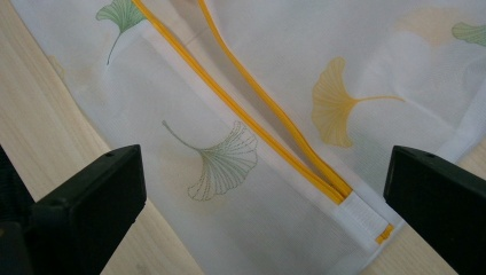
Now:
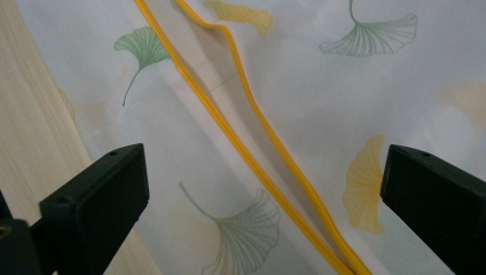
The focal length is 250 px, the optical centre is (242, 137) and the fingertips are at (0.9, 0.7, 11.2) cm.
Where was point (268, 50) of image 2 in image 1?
[234, 1]
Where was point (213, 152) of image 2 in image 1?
[191, 94]
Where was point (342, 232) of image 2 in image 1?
[315, 150]
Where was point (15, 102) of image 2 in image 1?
[11, 76]
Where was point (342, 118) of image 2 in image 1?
[305, 49]
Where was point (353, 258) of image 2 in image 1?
[329, 172]
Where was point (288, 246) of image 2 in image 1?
[266, 167]
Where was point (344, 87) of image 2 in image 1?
[305, 23]
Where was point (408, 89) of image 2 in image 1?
[365, 19]
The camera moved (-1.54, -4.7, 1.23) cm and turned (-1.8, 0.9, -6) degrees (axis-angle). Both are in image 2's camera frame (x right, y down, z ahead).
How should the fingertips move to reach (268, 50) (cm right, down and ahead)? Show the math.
Same point in image 1: (234, 1)
Lens distortion: small
Corrected for the turn = (234, 1) rotated by (1.8, -0.9, 6) degrees = (245, -10)
Shift in y = -10 - 50 = -60 px
Pixels from centre = -10 - 137 = -147 px
Depth = (focal length * move down - pixels from centre * move ahead) / shift = (250 * (-4.7) - (-147) * 1.23) / (-60) = (-1175 - (-180.81)) / (-60) = -994.19 / (-60) = 16.6 cm
Right of the camera = (x - centre x) * depth / focal length = (268 - 242) * 16.6 / 250 = 1.7 cm
Down from the camera = (y - centre y) * depth / focal length = (50 - 137) * 16.6 / 250 = -5.8 cm
From the fingertips = (right, down, depth) - fingertips = (1.7, -5.8, 16.6) - (0.9, 0.7, 11.2) = (0.8, -6.5, 5.4) cm
Between the fingers? no
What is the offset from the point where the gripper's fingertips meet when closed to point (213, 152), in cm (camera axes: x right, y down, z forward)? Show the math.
Same point in image 1: (191, 94)
Lens distortion: small
Corrected for the turn = (191, 94) rotated by (1.8, -0.9, 6) degrees = (192, 80)
Shift in y = 80 - 152 = -72 px
Pixels from centre = 80 - 137 = -57 px
Depth = (focal length * move down - pixels from centre * move ahead) / shift = (250 * (-4.7) - (-57) * 1.23) / (-72) = (-1175 - (-70.11)) / (-72) = -1104.89 / (-72) = 15.3 cm
Right of the camera = (x - centre x) * depth / focal length = (213 - 242) * 15.3 / 250 = -1.8 cm
Down from the camera = (y - centre y) * depth / focal length = (152 - 137) * 15.3 / 250 = 0.9 cm
From the fingertips = (right, down, depth) - fingertips = (-1.8, 0.9, 15.3) - (0.9, 0.7, 11.2) = (-2.7, 0.2, 4.1) cm
Between the fingers? no
